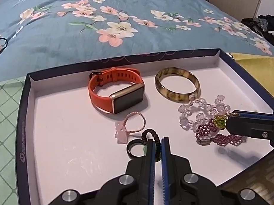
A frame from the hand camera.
<question>5 in wide hole, the orange smartwatch at pixel (114, 93) pass or not</question>
<answer>Yes.</answer>
<question>Which object has the greater depth, the white tray at pixel (59, 131) or the floral duvet at pixel (101, 18)?</question>
<answer>The floral duvet.</answer>
<question>Please compute the straight-line distance between the orange smartwatch at pixel (114, 93) and the floral duvet at pixel (101, 18). Report lengths in inches. Roughly is fine.</question>
<answer>18 in.</answer>
